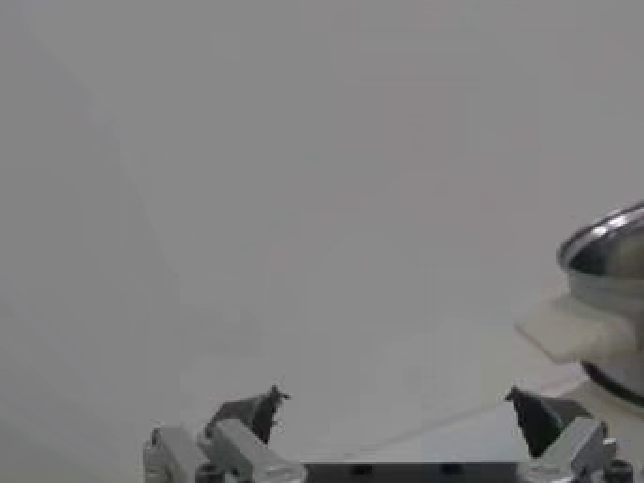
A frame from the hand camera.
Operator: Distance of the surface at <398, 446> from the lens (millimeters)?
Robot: 710
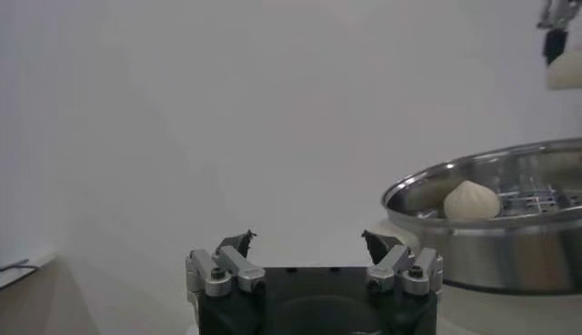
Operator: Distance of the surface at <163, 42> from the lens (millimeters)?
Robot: 623
